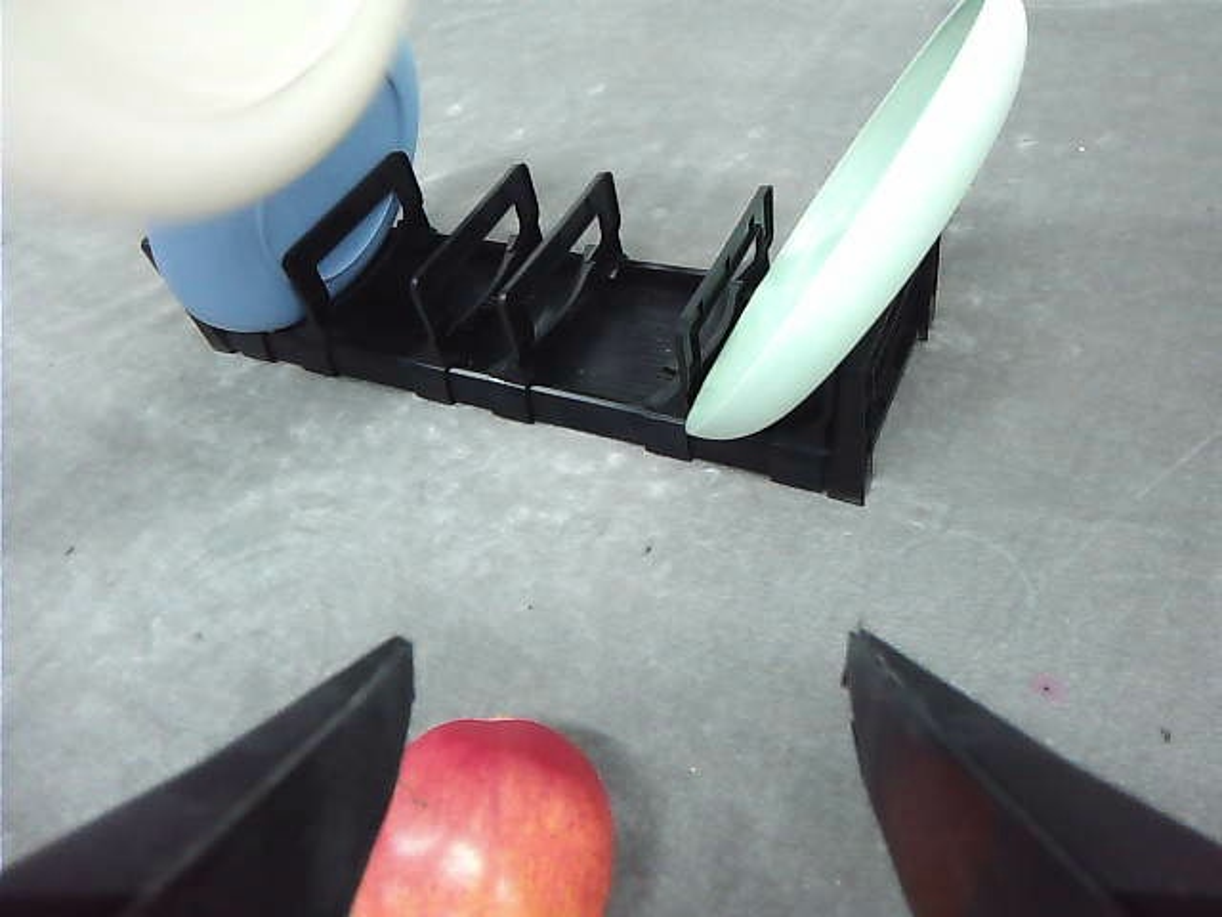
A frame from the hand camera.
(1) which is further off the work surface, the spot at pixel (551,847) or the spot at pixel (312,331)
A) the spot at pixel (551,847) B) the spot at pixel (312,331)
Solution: A
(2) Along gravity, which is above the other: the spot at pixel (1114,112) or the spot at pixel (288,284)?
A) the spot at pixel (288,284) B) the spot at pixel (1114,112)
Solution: A
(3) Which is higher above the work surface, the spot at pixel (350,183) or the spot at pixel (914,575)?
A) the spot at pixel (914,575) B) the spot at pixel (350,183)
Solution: B
